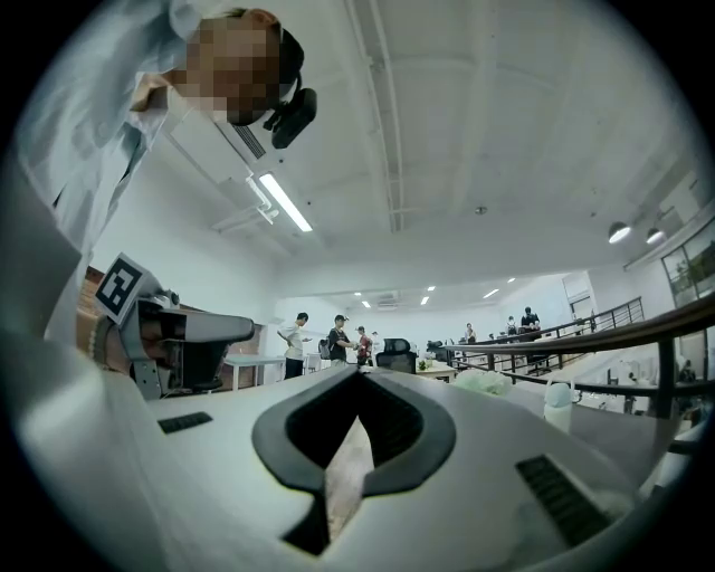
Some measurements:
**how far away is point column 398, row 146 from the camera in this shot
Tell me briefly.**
The camera is separated from point column 398, row 146 by 179.8 cm.

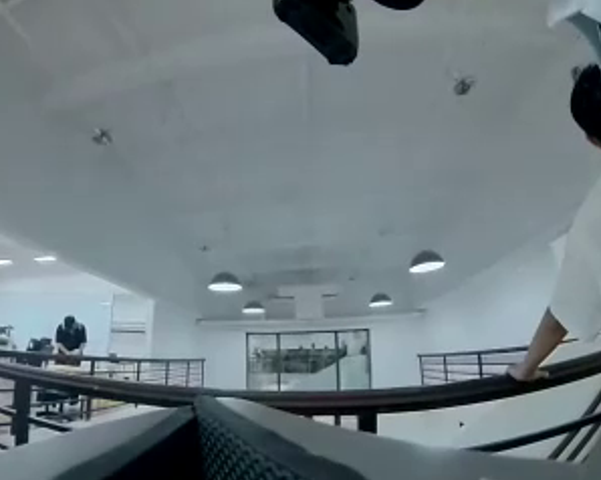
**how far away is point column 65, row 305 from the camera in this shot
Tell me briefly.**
The camera is separated from point column 65, row 305 by 450.2 cm.

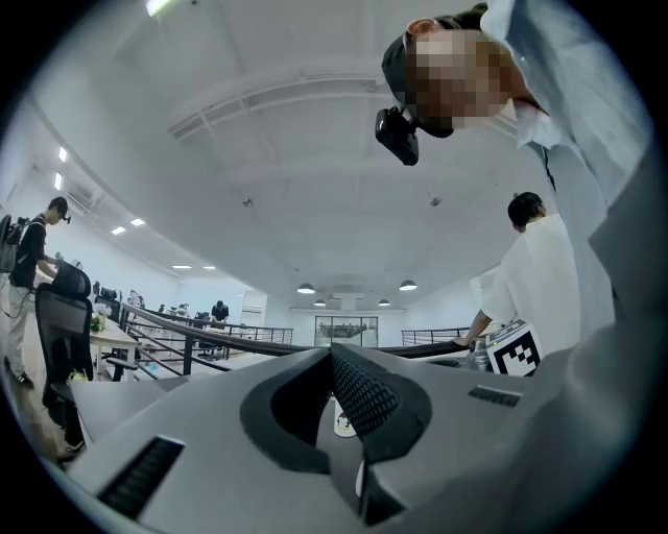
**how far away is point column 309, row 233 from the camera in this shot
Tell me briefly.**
The camera is separated from point column 309, row 233 by 426.9 cm.

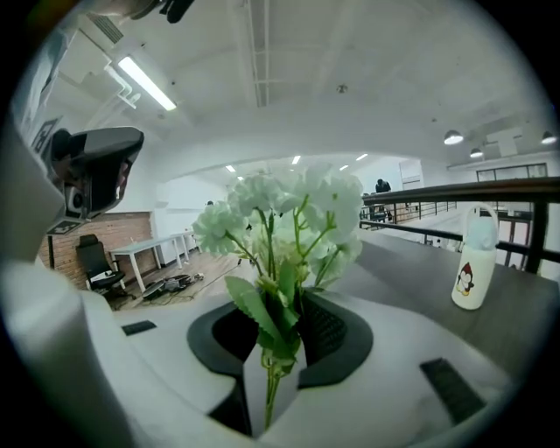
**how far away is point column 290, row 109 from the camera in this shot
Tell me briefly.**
The camera is separated from point column 290, row 109 by 247.5 cm.

